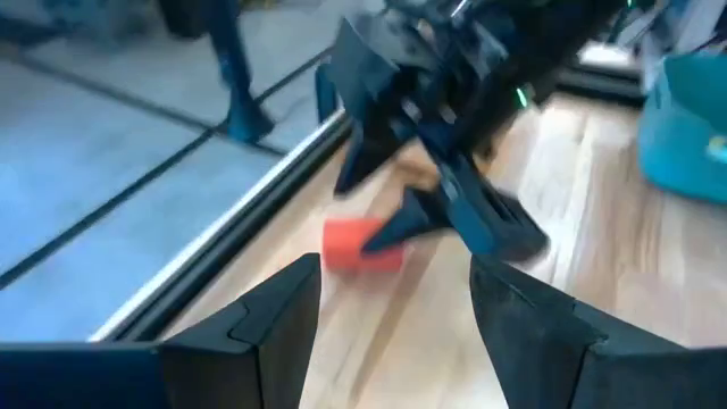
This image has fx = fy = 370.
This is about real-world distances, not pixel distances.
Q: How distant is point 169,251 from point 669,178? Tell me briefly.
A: The estimated distance from point 169,251 to point 669,178 is 150.4 centimetres.
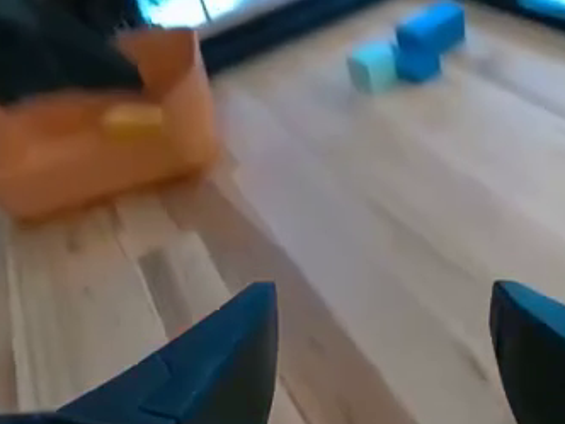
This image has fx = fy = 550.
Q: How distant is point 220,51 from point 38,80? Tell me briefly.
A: The estimated distance from point 220,51 to point 38,80 is 40.6 centimetres.
